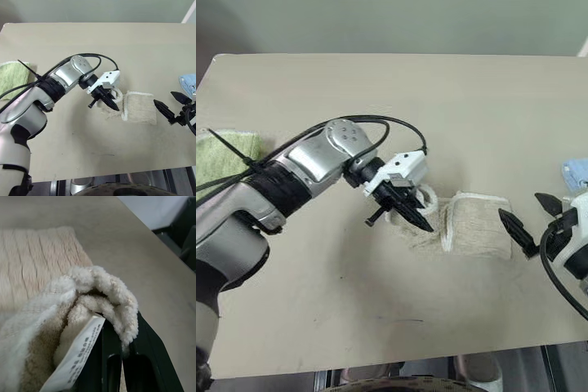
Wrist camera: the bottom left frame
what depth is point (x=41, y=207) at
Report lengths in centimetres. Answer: 24 cm
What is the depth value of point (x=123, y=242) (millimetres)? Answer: 231 mm
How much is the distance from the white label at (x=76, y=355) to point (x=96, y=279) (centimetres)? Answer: 3 cm
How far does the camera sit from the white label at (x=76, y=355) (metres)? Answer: 0.05 m
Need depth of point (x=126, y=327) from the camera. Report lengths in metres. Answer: 0.06 m
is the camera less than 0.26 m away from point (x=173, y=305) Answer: yes
